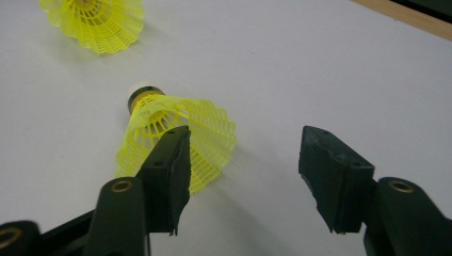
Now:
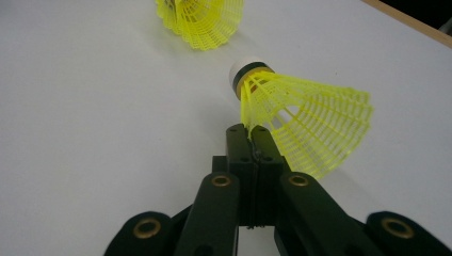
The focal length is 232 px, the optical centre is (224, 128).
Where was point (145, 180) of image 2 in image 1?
[45, 203]
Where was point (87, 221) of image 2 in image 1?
out of view
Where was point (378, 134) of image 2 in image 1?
[291, 109]
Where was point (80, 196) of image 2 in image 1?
out of view
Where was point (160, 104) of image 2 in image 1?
[63, 119]
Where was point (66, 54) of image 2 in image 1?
out of view
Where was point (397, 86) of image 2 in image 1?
[313, 57]
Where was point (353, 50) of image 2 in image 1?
[271, 26]
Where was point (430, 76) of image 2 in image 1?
[345, 41]
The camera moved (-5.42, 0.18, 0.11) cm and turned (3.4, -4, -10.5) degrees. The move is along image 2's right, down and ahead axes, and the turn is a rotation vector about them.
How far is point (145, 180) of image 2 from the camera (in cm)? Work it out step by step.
Same point in image 1: (45, 203)
Lens distortion: small
Without the rotation = (45, 203) rotated by (-3.4, 4, 10.5) degrees = (56, 183)
Disparity in x = 56 − 145 = -89 px
Pixels from centre = 56 − 224 = -168 px
Depth = (focal length × move right − pixels from centre × move ahead) / disparity = (232 × (-5.42) − (-168) × 0.11) / (-89) = (-1257.44 − (-18.48)) / (-89) = -1238.96 / (-89) = 13.9 cm
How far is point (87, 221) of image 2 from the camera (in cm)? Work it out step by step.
Same point in image 1: out of view, so can't triangulate
Depth ≈ 11.9 cm
